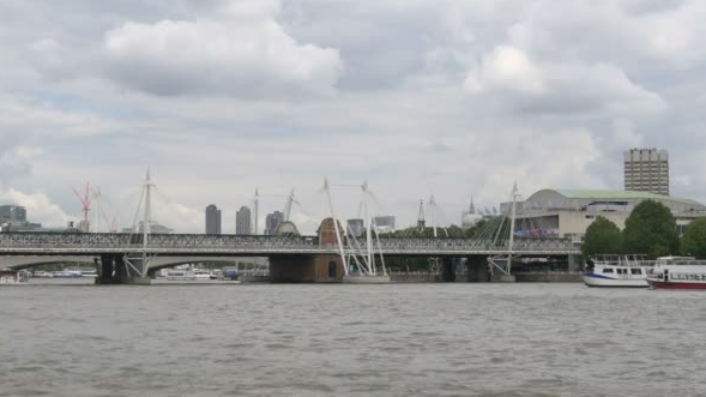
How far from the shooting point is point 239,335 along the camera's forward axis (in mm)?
62832

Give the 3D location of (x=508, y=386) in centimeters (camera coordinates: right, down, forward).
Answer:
(544, 656, 4011)

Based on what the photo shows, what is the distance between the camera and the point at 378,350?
174 feet

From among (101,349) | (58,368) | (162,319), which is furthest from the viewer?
(162,319)

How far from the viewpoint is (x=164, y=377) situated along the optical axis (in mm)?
42517

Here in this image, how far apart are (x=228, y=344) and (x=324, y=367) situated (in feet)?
38.1

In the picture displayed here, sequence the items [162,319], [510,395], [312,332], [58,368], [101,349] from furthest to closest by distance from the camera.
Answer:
[162,319] > [312,332] > [101,349] > [58,368] > [510,395]

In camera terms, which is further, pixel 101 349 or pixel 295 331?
pixel 295 331

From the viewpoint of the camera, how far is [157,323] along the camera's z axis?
7378 cm

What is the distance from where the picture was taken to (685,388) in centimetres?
3991

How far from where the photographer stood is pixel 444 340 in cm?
5955

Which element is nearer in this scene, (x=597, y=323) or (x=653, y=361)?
(x=653, y=361)

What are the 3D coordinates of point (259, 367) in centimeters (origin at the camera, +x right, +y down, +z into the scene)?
(-373, 674, 4581)

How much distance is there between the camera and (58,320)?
2993 inches

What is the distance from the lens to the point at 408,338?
198ft

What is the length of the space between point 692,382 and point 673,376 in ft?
6.08

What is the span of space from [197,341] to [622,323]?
28949 millimetres

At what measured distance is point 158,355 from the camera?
50.7 m

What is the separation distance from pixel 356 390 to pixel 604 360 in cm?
1432

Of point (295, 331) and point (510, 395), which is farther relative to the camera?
point (295, 331)

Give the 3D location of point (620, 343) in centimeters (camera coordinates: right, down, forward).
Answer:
(1326, 719, 5704)

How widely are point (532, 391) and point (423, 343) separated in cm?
1850

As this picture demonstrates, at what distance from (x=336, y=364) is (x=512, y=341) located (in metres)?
14.4
